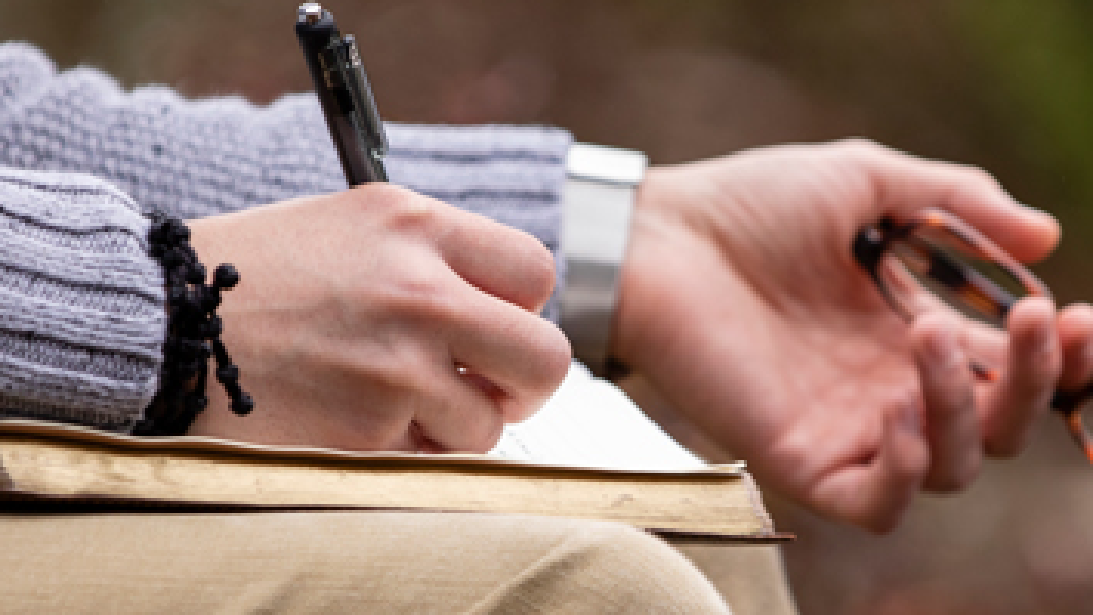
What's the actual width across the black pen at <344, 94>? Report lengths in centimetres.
About 1.3 centimetres, judging by the image.
